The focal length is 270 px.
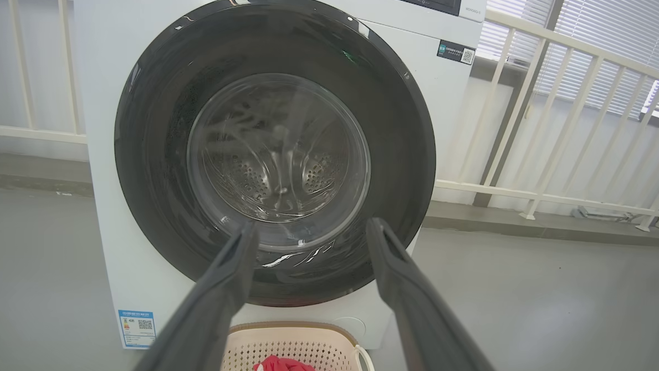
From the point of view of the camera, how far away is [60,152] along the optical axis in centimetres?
118.8

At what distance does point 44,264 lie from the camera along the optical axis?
0.66 meters

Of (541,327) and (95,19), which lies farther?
(541,327)

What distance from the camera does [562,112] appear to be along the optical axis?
4.986 ft

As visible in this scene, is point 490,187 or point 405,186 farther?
point 490,187

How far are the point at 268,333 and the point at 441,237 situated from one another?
1.10 meters

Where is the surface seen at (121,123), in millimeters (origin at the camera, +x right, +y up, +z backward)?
(-302, 91, -378)

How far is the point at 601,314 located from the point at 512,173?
0.82m

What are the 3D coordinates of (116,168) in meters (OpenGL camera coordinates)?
(-0.352, 0.028, -0.426)

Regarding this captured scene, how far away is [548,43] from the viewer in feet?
4.56

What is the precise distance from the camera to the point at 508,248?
1446 millimetres

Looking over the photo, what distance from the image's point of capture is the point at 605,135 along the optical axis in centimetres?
154.9

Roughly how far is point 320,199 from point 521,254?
1.40 m

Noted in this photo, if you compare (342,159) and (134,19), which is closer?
(134,19)

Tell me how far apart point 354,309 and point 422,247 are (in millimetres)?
762

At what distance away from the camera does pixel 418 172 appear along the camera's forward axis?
18.16 inches

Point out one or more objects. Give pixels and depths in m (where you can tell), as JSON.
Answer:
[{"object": "perforated steel drum", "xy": [278, 174]}, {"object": "white railing", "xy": [521, 96], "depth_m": 1.450}]

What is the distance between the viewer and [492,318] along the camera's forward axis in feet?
3.02
